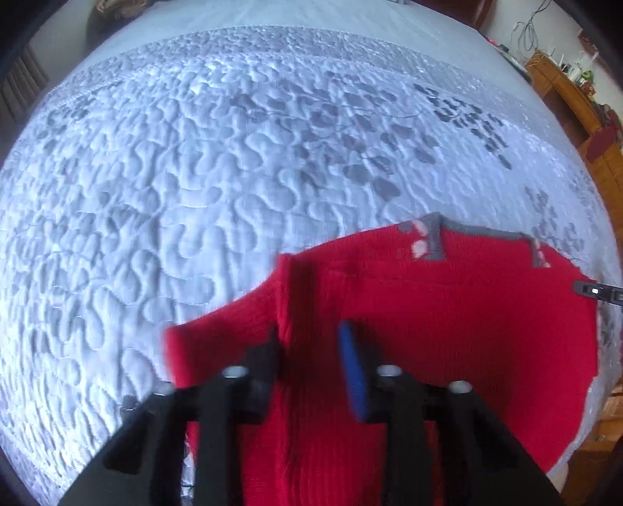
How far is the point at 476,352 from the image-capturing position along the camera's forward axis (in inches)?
4.99

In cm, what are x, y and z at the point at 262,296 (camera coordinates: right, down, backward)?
(-2.6, 1.7, -12.6)

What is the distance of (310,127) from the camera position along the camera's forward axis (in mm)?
189

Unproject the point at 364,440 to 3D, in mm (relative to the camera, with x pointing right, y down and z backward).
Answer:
(30, 95, -102)

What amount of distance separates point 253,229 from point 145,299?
8.4cm

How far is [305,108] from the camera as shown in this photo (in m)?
0.198

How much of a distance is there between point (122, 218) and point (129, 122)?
12.5 centimetres

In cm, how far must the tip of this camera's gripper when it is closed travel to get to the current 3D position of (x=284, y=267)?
3.6

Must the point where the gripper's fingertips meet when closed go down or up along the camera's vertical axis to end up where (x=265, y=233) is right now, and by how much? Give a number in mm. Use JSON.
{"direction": "up", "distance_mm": 55}

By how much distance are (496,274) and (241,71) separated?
0.333 m

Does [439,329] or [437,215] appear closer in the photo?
[439,329]

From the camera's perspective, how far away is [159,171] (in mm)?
152

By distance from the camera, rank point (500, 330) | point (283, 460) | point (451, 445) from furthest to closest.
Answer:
point (500, 330) → point (283, 460) → point (451, 445)

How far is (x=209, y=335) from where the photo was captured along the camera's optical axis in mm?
113

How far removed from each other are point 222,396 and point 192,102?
0.251 meters

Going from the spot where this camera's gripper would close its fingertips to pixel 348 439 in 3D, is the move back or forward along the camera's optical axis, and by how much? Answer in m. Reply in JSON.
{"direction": "back", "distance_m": 0.028}

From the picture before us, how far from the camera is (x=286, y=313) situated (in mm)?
119

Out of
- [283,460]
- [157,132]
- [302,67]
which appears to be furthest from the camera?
[302,67]

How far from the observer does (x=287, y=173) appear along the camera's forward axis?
0.552 feet

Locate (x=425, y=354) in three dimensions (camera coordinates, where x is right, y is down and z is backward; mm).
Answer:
(68, 53, -124)

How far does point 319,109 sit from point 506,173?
26.1cm

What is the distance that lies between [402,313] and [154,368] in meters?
0.150

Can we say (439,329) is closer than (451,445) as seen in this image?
No

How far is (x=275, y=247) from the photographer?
0.483 feet

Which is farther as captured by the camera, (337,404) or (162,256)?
(162,256)

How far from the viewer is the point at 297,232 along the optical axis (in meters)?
0.153

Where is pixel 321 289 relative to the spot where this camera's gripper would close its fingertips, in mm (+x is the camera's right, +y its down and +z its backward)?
(6, -21, -1)
